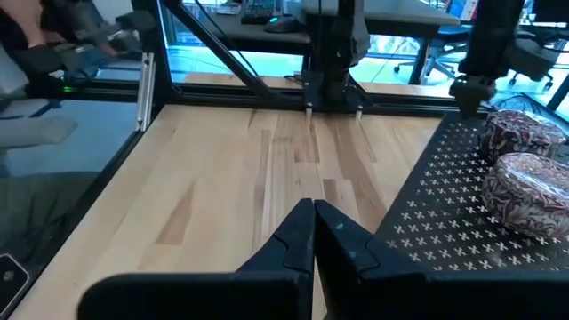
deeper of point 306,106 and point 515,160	point 306,106
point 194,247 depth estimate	0.336m
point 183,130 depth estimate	0.531m
